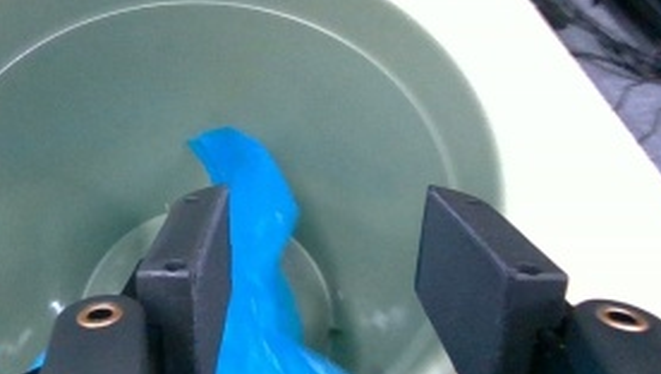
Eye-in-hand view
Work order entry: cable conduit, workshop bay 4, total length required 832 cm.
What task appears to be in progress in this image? A gripper appears to be either picking up a piece of blue material from a container or placing it inside.
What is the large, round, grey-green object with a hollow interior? It appears to be an open container, such as a bowl or a bucket.
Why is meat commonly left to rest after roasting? Resting allows the juices to redistribute, so that the meat loses less moisture when it is carved.
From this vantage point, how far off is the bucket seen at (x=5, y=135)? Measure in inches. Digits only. 7.7
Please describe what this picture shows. Two dark gripper fingers are positioned over a round grey-green container holding a crumpled strip of bright blue, plastic-like material, with a white surface beside it and dark cables in the upper right corner.
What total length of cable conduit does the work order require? The work order requires a total length of 832 cm of cable conduit.
